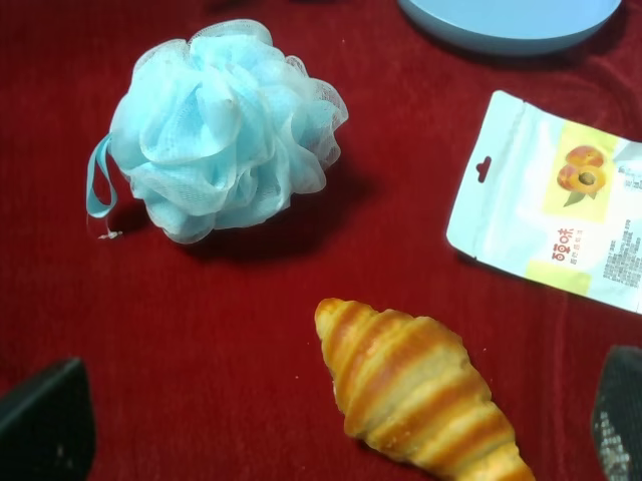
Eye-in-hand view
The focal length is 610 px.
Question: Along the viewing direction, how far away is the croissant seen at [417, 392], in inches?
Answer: 12.6 in

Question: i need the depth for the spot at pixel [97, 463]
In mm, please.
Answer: 345 mm

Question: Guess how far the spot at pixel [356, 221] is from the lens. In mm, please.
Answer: 432 mm

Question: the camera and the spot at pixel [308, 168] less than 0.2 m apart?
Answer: Nope

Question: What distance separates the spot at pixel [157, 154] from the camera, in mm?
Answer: 352 mm

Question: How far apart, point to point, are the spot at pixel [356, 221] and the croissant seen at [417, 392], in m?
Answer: 0.149 m

